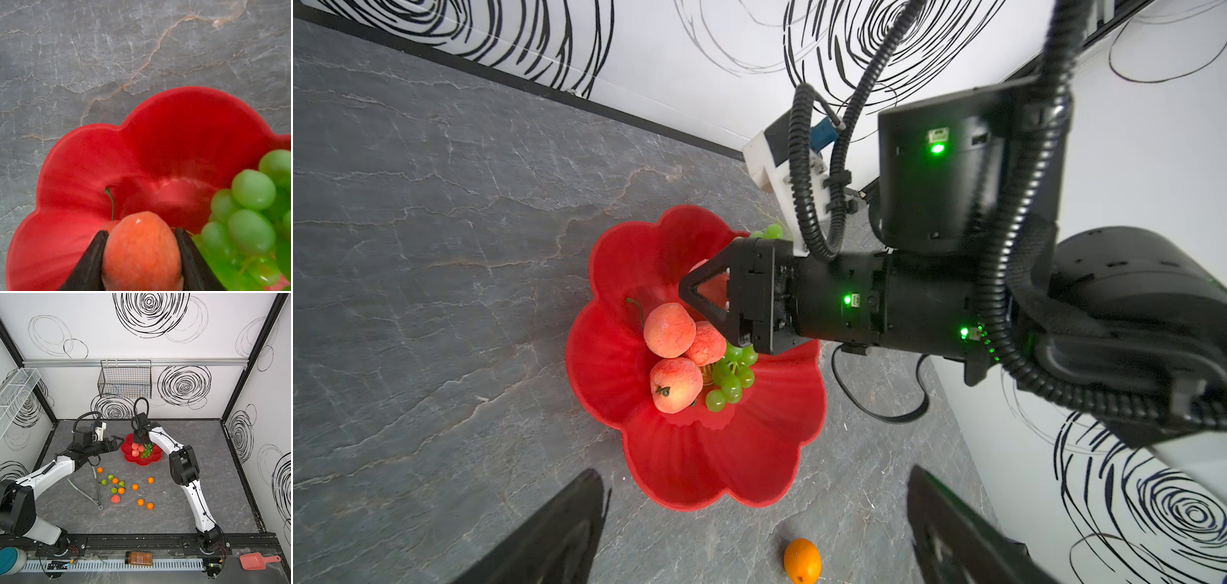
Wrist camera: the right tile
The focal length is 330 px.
distance between the grapes located at [735, 388] and the point at [433, 203] (cm): 26.3
direct distance the point at [385, 306]–the point at [453, 74] (cm): 20.0
the point at [453, 74] depth from viewpoint (cm): 27.6
d(the point at [1006, 346], the point at [628, 518]) (cm): 25.8
